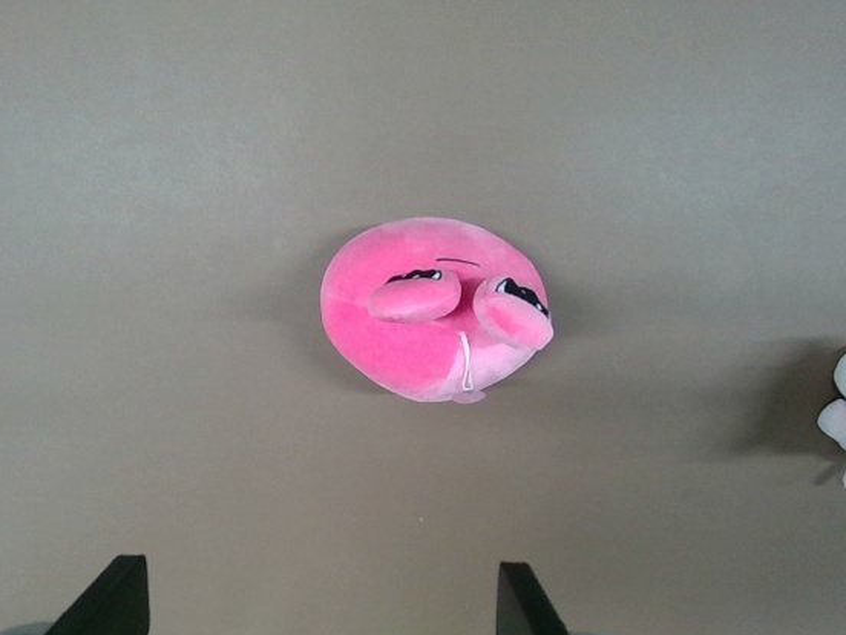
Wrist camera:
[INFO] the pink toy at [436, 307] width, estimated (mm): 153
